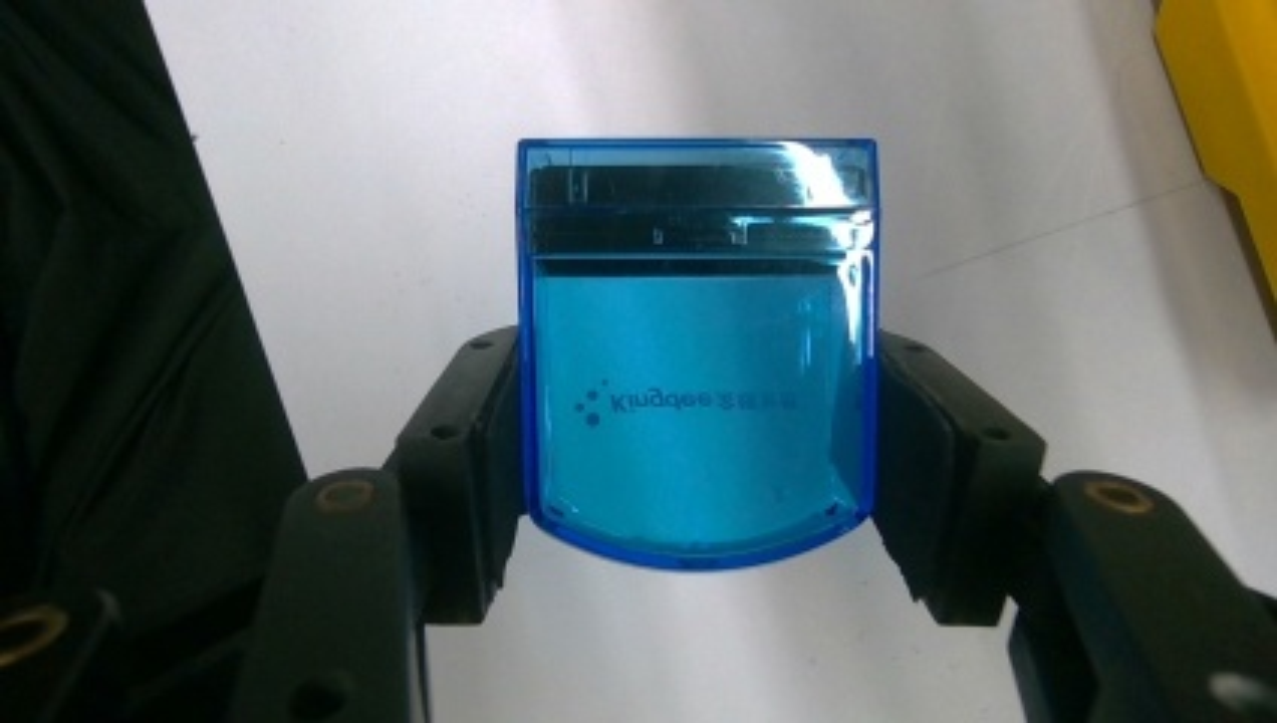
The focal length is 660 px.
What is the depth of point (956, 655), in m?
0.210
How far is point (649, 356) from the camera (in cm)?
8.8
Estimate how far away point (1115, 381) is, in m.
0.204
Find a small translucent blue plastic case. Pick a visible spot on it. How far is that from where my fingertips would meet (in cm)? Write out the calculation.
Where the fingertips would meet: pixel (689, 399), depth: about 11.2 cm
Small translucent blue plastic case: pixel (697, 242), depth: about 8.7 cm
Forward = object depth - fingertip depth = 8.7 - 11.2 = -2.5 cm
Right of the fingertips: about -0.1 cm
Down from the fingertips: about -2.2 cm
Total distance = sqrt(forward^2 + right^2 + down^2) = sqrt((-2.5)^2 + (-0.1)^2 + (-2.2)^2) = 3.3 cm
